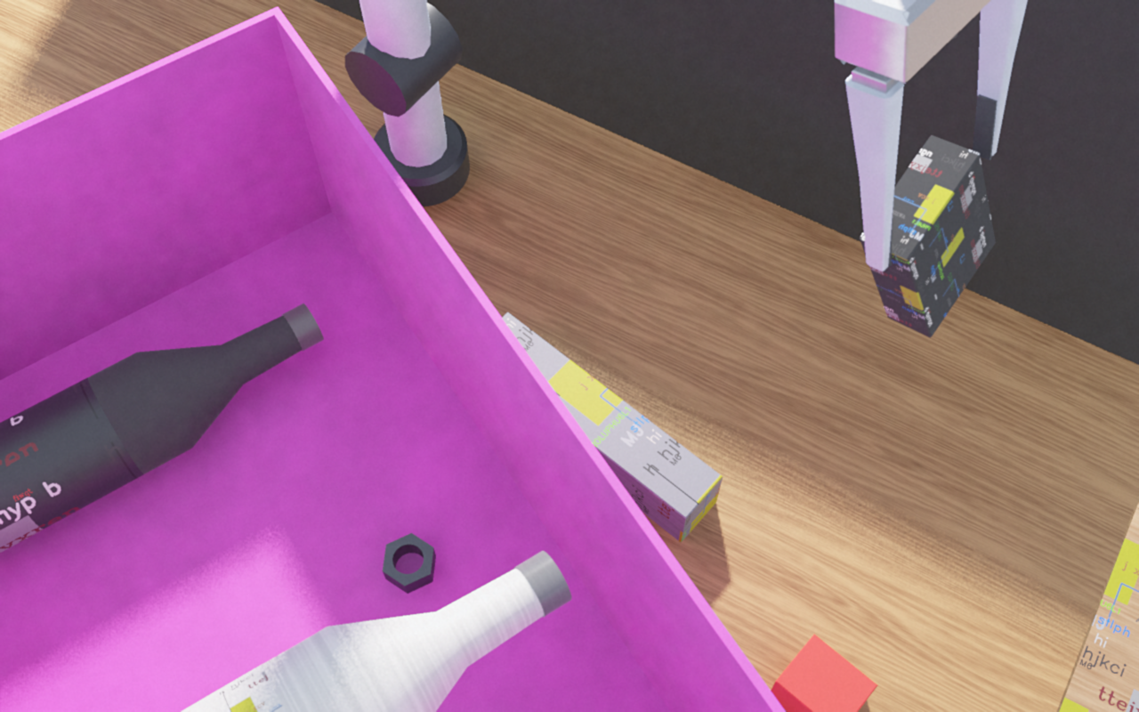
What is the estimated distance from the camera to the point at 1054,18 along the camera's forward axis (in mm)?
895

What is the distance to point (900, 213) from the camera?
0.65 metres

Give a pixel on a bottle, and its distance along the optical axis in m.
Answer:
[128, 422], 0.838 m

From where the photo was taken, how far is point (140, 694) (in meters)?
0.82

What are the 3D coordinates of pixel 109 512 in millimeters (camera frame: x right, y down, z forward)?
(-317, 108, 883)

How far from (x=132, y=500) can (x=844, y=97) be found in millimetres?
644

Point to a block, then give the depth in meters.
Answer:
[821,682], 0.791 meters

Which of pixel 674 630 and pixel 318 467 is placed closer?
pixel 674 630

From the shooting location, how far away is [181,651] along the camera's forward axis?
0.84m

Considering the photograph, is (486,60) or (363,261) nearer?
(363,261)

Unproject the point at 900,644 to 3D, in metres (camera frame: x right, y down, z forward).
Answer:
(0.217, 0.189, 0.838)

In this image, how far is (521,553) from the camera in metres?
0.87

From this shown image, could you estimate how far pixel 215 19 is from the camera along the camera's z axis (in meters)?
1.10

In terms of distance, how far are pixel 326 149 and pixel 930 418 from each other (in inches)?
18.45

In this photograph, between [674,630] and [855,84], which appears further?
[674,630]

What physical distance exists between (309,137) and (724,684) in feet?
1.63

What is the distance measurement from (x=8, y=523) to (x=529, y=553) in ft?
1.11

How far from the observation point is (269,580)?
0.86 m

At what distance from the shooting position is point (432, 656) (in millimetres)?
632
